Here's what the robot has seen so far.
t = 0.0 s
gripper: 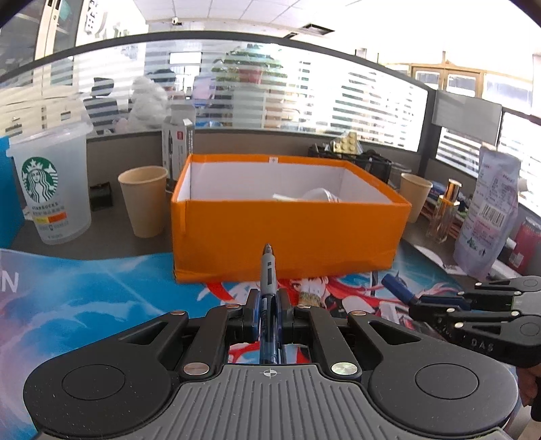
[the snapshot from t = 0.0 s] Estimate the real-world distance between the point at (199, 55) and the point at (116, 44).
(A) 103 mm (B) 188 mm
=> B
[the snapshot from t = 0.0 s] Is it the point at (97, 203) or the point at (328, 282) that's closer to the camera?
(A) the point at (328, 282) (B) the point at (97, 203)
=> A
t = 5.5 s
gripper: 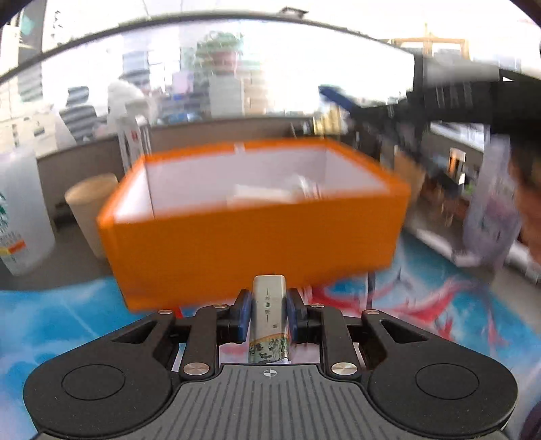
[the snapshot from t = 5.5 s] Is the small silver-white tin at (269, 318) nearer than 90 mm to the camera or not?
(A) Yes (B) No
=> B
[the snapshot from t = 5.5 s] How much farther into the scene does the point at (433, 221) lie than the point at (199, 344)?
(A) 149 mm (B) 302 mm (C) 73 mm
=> B
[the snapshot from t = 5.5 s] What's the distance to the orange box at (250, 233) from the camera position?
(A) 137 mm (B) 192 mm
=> B
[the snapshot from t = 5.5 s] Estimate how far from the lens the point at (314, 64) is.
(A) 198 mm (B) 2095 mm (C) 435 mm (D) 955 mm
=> C
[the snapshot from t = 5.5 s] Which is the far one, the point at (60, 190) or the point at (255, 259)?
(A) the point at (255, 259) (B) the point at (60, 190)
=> B
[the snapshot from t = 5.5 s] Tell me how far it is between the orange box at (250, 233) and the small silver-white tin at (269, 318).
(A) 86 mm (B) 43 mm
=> A
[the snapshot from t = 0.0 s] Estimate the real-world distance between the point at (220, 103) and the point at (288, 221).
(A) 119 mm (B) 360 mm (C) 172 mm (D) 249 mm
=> B
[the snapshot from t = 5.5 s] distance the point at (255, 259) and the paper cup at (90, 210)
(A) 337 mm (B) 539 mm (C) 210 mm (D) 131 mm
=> C
